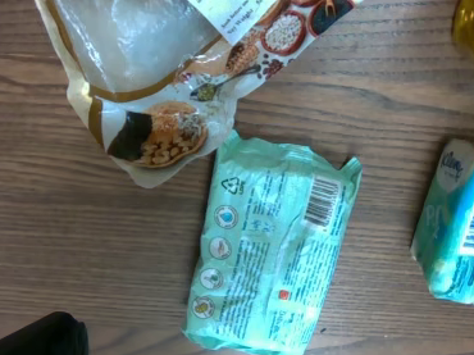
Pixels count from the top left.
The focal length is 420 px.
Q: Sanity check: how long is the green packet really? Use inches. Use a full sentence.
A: The maximum extent of the green packet is roughly 5 in.
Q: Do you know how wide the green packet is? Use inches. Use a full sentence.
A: The real-world width of the green packet is close to 3 in.
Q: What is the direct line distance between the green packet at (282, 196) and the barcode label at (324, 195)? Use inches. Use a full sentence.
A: Taking depth into account, the green packet at (282, 196) and the barcode label at (324, 195) are 1 in apart.
